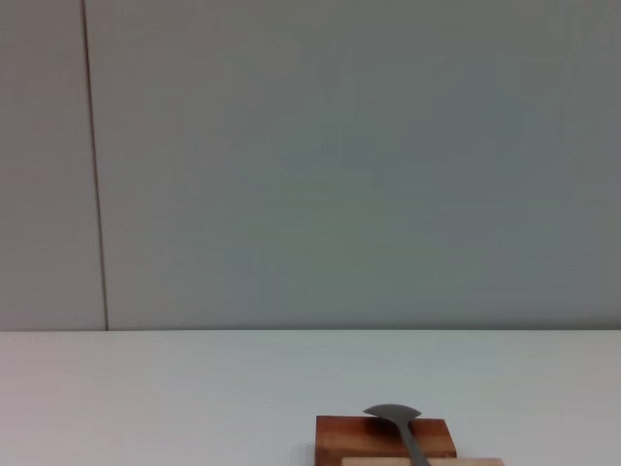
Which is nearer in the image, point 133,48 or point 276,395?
point 276,395

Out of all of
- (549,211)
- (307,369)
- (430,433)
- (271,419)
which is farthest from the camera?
(549,211)

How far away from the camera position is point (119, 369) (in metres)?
0.384

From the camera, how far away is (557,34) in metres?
0.407

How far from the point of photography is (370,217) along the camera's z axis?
436 millimetres

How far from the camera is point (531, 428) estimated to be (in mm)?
303

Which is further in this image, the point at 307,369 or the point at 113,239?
the point at 113,239

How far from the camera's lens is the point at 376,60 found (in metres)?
0.410

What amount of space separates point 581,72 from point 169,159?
0.967 ft

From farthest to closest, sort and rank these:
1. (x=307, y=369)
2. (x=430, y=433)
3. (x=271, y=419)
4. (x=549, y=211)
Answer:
1. (x=549, y=211)
2. (x=307, y=369)
3. (x=271, y=419)
4. (x=430, y=433)

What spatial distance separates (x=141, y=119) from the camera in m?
0.418

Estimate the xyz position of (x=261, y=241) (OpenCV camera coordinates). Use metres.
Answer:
(-0.032, 0.004, 0.440)

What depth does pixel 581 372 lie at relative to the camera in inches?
14.63

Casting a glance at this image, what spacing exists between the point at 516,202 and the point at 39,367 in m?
0.348

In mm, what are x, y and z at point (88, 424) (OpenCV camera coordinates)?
(-113, 99, 313)

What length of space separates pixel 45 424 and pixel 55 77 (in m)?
0.232

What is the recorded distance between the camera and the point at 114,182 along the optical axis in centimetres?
42.8

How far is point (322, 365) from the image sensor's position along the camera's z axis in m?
0.385

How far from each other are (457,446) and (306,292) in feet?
0.610

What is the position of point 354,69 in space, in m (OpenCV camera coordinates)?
(0.035, -0.115, 0.411)

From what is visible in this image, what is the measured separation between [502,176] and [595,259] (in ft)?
0.318

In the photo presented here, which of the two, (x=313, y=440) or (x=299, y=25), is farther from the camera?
(x=299, y=25)

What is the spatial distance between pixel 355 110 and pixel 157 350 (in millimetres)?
219
